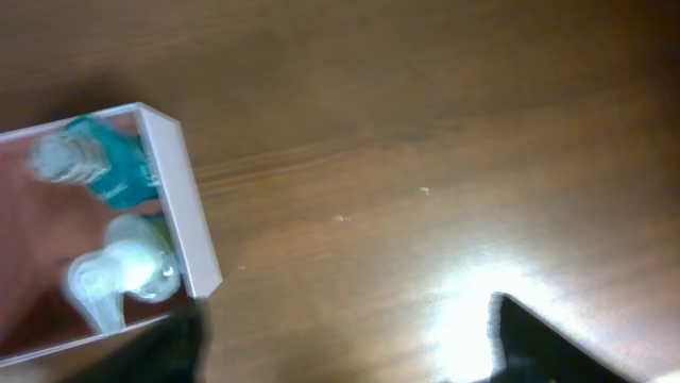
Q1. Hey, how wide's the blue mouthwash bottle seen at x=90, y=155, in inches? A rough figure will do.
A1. 2in

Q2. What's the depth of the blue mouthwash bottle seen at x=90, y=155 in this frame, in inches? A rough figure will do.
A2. 9in

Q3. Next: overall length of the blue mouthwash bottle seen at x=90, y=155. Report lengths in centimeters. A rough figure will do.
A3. 9cm

